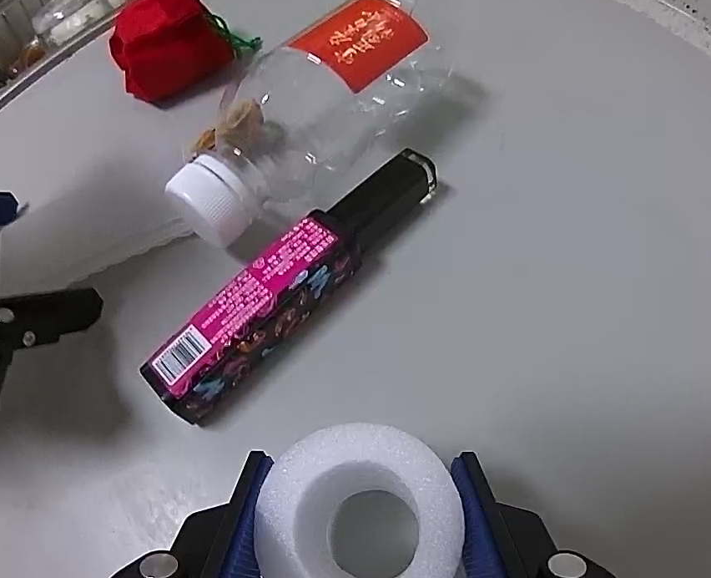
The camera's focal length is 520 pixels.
Question: Verify: pixel (201, 475) has smaller depth from the camera than pixel (31, 159). Yes or no?
Answer: yes

Question: From the camera's point of view, which is nearer: pixel (179, 372) or pixel (175, 84)?
Answer: pixel (179, 372)

Question: From pixel (569, 85), how far is pixel (175, 84) in centimetres?
Answer: 20.3 cm

Question: How far is pixel (264, 524) from me, looking through this camera in centimetres?
Answer: 9.3 cm

Question: Give the depth of pixel (475, 5) relative to the camera. I need it in centimetres.
Answer: 27.6 cm

Question: I want to know how far pixel (201, 475) is from pixel (179, 372). I need it in centimetres.
Answer: 3.6 cm

Question: Work out how far pixel (569, 85) is from the camera's viewpoint. I need it in centimetres.
Answer: 23.0 cm

Question: How far off is pixel (475, 5) from pixel (31, 159) in centimetres?
Answer: 28.2 cm

